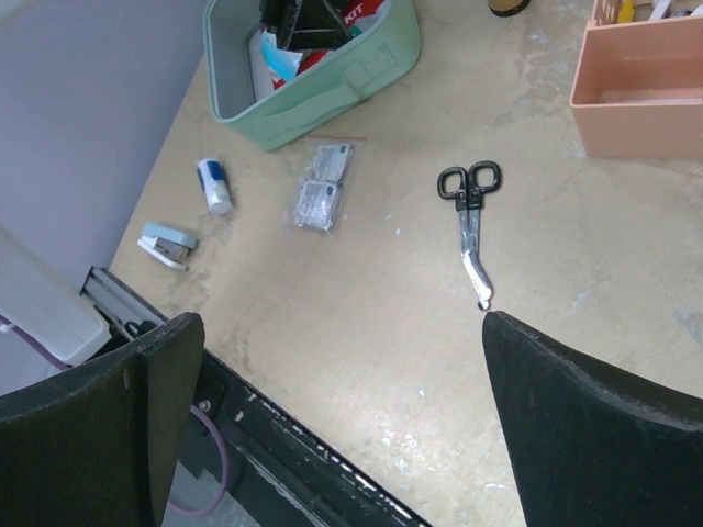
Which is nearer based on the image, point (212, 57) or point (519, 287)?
point (519, 287)

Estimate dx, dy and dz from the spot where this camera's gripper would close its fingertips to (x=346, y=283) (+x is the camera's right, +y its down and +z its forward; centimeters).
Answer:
(-0.3, 0.5, 37.3)

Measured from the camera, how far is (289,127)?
0.580 metres

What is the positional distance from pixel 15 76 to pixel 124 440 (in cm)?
72.5

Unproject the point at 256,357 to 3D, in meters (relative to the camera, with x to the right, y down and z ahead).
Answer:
(-0.113, 0.112, 0.567)

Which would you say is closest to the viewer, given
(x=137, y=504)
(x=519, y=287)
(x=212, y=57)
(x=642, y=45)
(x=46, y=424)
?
(x=46, y=424)

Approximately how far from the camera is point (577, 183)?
1.371ft

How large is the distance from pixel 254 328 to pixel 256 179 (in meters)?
0.200

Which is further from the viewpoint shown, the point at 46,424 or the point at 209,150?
the point at 209,150

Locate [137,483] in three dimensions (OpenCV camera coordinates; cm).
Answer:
(-4.6, 4.8, 10.2)

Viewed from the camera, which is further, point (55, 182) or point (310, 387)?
point (55, 182)

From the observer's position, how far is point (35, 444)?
69 millimetres

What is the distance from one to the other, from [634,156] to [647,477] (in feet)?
1.306

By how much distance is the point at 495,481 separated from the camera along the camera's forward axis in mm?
396

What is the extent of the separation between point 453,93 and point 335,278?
234 mm

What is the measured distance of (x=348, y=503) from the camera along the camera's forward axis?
458mm

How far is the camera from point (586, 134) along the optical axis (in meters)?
0.381

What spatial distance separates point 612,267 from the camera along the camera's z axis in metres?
0.388

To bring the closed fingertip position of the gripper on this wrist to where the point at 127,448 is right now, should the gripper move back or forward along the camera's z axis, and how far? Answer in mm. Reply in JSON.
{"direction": "back", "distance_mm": 52}

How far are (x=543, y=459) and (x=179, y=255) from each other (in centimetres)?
63.1

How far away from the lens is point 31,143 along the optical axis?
2.189 feet

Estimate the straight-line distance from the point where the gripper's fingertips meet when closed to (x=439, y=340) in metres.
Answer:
0.318

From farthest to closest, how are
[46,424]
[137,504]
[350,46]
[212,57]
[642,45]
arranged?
[212,57], [350,46], [642,45], [137,504], [46,424]

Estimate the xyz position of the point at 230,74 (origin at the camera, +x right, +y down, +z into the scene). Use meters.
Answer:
(-0.162, -0.253, 0.638)

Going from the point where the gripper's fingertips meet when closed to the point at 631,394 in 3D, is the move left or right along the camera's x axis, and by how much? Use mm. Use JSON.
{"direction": "right", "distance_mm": 51}

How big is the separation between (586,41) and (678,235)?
164mm

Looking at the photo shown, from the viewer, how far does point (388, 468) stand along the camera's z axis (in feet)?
1.470
